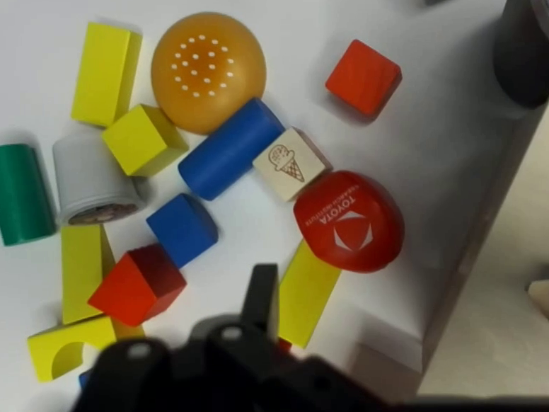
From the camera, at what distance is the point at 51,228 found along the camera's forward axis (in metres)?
0.34

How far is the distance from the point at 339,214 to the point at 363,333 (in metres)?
0.09

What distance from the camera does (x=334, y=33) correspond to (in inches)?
11.63

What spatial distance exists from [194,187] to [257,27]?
100 mm

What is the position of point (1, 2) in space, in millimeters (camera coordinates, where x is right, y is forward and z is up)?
(-171, 350, 128)

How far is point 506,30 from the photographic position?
222 millimetres

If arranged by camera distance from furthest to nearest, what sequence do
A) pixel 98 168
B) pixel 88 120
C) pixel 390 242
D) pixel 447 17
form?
pixel 88 120
pixel 98 168
pixel 447 17
pixel 390 242

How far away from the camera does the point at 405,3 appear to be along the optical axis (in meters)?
0.28

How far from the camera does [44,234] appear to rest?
0.34 meters

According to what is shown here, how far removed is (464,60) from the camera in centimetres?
27.8

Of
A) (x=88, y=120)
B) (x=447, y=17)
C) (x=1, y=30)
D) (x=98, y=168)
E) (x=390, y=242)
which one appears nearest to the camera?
(x=390, y=242)

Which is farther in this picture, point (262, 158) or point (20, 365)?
point (20, 365)

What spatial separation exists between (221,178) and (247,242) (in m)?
0.04

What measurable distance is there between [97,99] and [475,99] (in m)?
0.22

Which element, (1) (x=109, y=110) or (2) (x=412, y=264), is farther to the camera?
(1) (x=109, y=110)

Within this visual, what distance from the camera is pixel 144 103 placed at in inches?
12.94

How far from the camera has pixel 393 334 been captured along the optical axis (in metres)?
0.29

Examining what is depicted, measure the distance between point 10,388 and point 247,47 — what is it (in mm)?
280

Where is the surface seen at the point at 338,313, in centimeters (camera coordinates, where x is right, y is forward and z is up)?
(3.8, 30.2, -6.3)

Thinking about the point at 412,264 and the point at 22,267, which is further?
the point at 22,267

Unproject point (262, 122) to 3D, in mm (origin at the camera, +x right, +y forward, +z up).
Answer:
(-6, 283, 45)

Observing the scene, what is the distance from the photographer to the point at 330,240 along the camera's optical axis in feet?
0.83

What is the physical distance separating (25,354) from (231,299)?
0.15 meters
